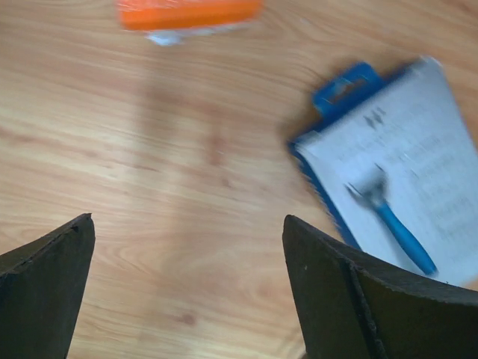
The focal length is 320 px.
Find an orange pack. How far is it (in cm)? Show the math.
Pixel: (190, 14)
Edge pixels: (120, 22), (245, 22)
Span in pixels = 245 − 120 = 125 px
Physical span ≈ 8.9 cm
Depth = focal length × physical span ÷ span in pixels = 320 × 8.9 ÷ 125 = 22.8 cm
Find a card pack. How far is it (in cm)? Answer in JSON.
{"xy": [406, 194], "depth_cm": 25.4}
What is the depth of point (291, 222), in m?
0.14
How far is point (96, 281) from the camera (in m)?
0.30
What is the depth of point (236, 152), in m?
0.27
